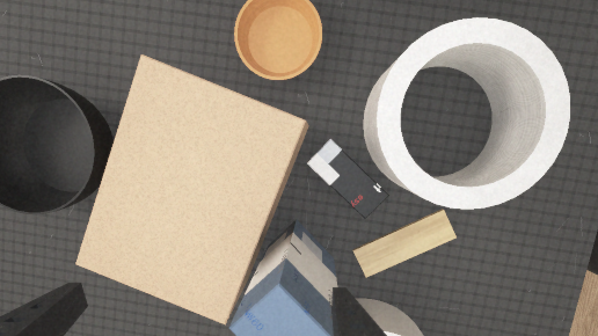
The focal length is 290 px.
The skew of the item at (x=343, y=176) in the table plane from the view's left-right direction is 43 deg.
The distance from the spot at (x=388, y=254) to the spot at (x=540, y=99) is 5.1in.
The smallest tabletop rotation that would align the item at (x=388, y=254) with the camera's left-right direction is 26 deg.
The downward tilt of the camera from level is 84 deg.
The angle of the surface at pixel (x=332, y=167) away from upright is 90 deg.
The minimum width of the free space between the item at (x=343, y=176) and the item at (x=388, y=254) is 0.8in.
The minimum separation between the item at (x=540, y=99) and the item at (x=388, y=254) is 0.4in.
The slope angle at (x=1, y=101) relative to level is 79 deg.
